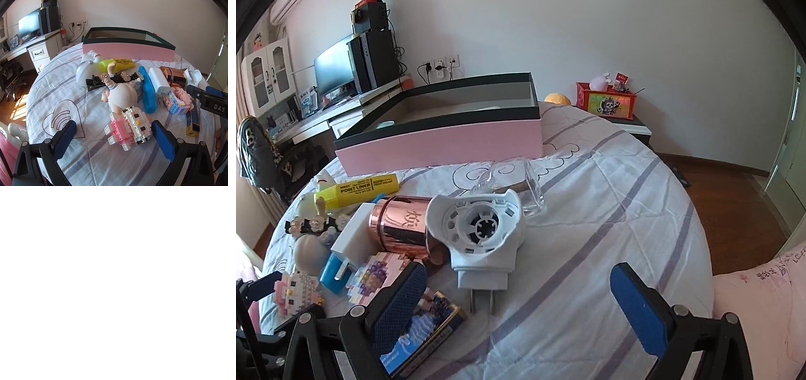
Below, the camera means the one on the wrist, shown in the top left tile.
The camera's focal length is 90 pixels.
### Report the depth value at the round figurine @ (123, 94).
10.9cm

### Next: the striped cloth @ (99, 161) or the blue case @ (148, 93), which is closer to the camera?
the striped cloth

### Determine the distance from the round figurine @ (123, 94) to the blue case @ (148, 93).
4.5cm

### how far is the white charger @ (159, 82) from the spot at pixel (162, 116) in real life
5.1cm

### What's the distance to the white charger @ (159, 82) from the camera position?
12.7cm

